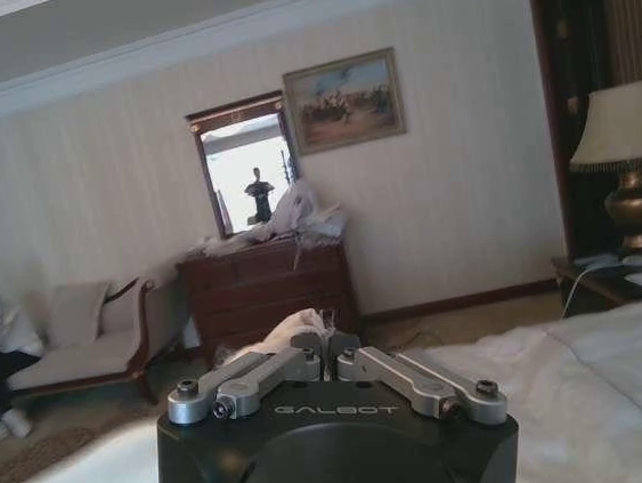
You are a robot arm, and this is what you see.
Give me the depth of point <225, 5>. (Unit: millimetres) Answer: 2991 millimetres.
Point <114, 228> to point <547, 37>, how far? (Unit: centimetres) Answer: 345 centimetres.
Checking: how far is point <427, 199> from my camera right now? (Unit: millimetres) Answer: 3350 millimetres.
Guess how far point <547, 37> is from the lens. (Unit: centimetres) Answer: 299 centimetres.
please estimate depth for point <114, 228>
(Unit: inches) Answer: 140 inches.
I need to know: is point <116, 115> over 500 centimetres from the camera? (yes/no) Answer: No.
